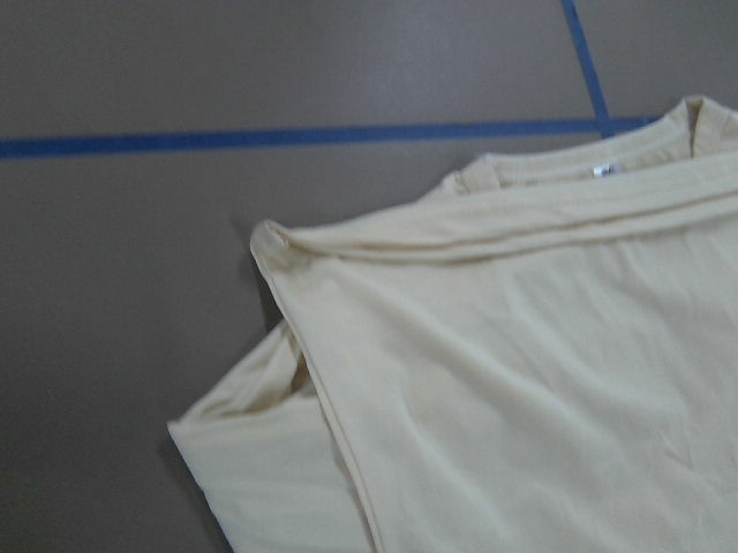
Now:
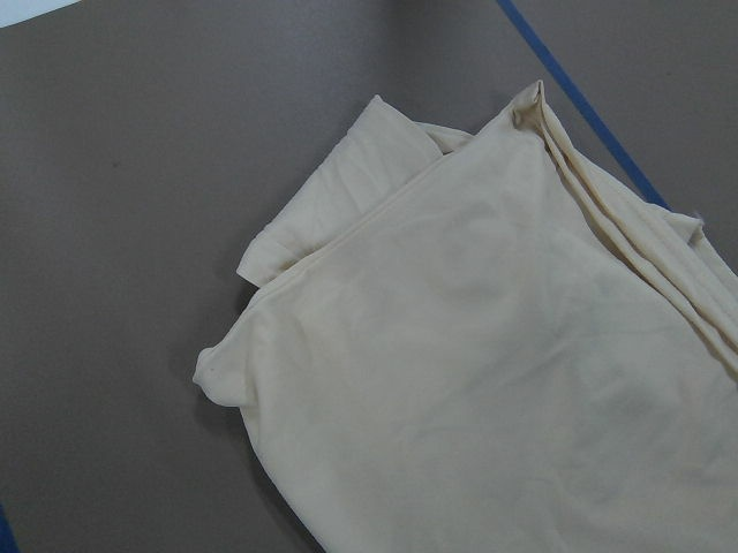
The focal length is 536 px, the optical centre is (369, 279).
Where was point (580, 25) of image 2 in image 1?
out of view
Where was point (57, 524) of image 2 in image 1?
out of view
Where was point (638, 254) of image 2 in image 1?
out of view
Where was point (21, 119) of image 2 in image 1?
out of view
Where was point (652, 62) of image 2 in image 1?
out of view
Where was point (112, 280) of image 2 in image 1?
out of view
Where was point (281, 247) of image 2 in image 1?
out of view
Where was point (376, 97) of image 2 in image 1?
out of view
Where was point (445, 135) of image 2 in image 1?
out of view
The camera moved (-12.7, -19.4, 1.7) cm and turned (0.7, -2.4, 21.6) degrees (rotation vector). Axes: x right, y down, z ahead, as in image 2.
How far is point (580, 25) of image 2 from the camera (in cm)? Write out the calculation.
Same point in image 1: out of view, so can't triangulate
Depth by eye ≈ 37.5 cm
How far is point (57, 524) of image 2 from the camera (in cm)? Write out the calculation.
Same point in image 1: out of view, so can't triangulate
Depth by eye ≈ 24.9 cm
